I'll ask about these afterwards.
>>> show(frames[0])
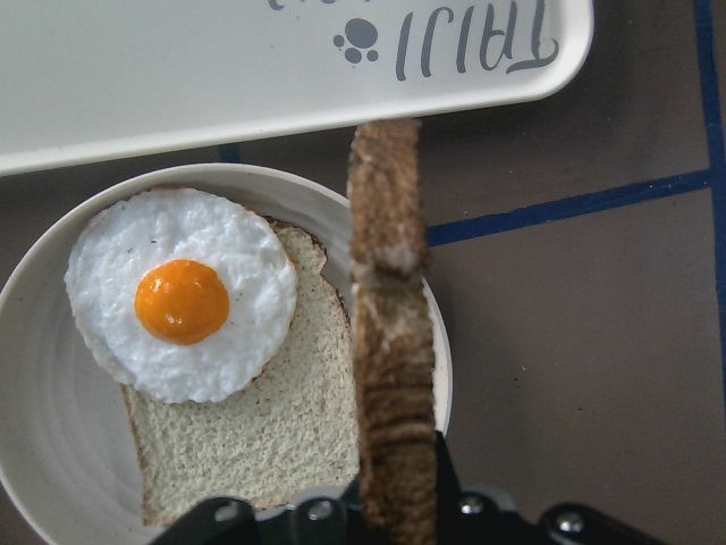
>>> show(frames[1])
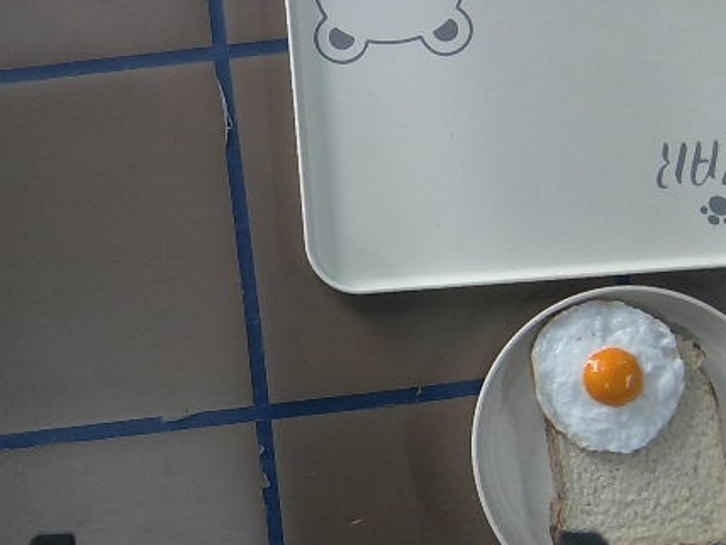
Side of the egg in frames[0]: left.
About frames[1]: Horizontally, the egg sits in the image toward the right.
